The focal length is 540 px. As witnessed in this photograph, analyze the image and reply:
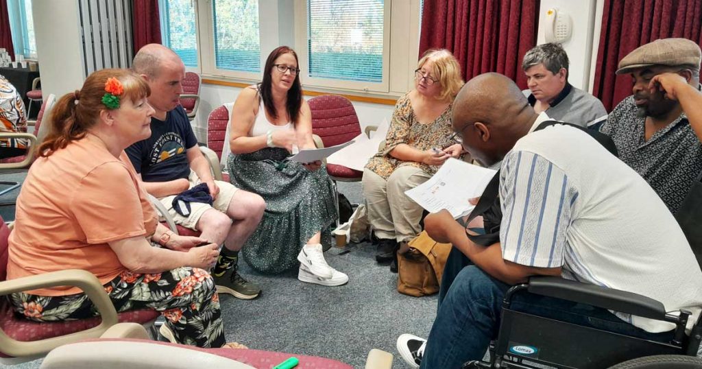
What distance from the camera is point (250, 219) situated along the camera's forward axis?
249 cm

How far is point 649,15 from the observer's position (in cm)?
304

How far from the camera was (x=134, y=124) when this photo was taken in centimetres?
160

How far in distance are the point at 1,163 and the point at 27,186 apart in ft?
7.52

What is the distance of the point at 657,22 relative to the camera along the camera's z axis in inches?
119

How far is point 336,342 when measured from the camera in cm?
216

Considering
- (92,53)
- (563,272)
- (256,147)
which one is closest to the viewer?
(563,272)

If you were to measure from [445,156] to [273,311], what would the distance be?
1172 millimetres

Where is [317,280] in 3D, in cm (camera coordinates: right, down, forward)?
(-17, 48, 270)

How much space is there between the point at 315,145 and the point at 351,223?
1.70ft

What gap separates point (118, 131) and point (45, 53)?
5.08m

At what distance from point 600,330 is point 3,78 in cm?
366

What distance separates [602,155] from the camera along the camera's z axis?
4.17 feet

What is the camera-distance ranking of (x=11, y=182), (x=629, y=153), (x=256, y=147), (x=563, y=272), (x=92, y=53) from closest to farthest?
(x=563, y=272) < (x=629, y=153) < (x=256, y=147) < (x=11, y=182) < (x=92, y=53)

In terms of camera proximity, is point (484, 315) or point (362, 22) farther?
point (362, 22)

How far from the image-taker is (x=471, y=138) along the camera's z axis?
4.88 feet

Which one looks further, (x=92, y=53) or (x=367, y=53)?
(x=92, y=53)

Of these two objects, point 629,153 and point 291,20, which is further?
point 291,20

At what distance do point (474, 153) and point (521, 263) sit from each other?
1.27ft

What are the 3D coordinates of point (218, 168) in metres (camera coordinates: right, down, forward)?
(-0.65, -0.08, 2.65)

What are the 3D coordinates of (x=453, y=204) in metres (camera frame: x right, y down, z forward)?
(0.40, 0.08, 2.10)

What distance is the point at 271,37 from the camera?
505 cm

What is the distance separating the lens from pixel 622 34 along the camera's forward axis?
3.14 meters
